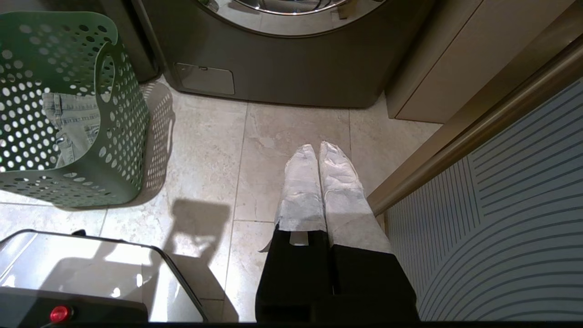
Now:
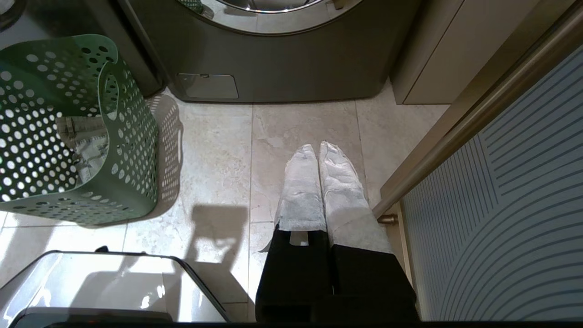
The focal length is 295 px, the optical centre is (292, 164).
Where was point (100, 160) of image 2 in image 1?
[86, 142]
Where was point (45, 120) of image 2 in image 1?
[32, 94]
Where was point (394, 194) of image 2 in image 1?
[381, 205]
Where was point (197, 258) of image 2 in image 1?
[176, 251]
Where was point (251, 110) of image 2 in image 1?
[245, 108]
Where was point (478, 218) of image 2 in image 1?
[459, 236]
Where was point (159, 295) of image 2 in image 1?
[137, 284]
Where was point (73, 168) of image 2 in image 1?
[55, 147]
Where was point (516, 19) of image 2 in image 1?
[510, 49]
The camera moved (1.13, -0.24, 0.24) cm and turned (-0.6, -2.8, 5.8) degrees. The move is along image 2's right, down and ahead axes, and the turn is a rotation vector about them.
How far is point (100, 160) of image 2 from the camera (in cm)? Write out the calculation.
Match in image 1: (86, 142)
Lens distortion: small
Without the rotation = (86, 142) rotated by (0.6, 2.8, -5.8) degrees = (105, 159)
Disparity in x = 105 - 100 = 5 px, too small to triangulate
Estimated depth ~ 76.3 cm
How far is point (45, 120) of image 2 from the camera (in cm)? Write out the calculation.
Match in image 1: (32, 94)
Lens distortion: small
Without the rotation = (32, 94) rotated by (0.6, 2.8, -5.8) degrees = (51, 119)
Disparity in x = 51 - 45 = 6 px, too small to triangulate
Estimated depth ~ 73.9 cm
